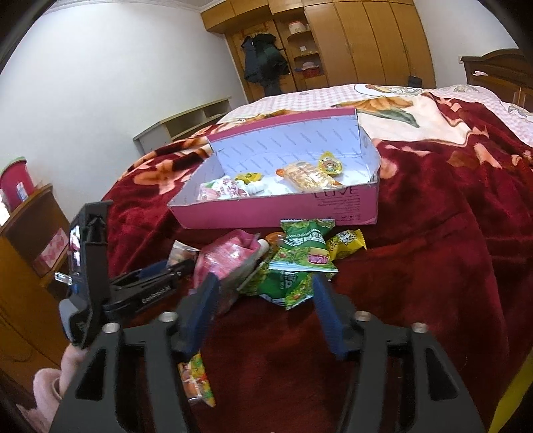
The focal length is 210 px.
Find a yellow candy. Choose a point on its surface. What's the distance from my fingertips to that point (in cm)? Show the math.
Where the fingertips would meet: pixel (268, 280), depth ≈ 12.9 cm
Yellow candy: pixel (346, 246), depth ≈ 18.3 cm
Ahead = object depth - fingertip depth = 18.3 - 12.9 = 5.4 cm
Right of the fingertips ≈ 7.4 cm
Down from the fingertips ≈ -1.5 cm
Distance = √(ahead² + right² + down²) = √(5.4² + 7.4² + (-1.5)²) = 9.3 cm
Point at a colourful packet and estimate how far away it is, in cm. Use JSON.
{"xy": [197, 383], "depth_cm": 10.7}
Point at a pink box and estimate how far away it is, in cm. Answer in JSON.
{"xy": [266, 213], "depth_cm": 22.9}
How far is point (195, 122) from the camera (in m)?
1.65
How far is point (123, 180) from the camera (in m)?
0.43
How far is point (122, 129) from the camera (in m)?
1.23
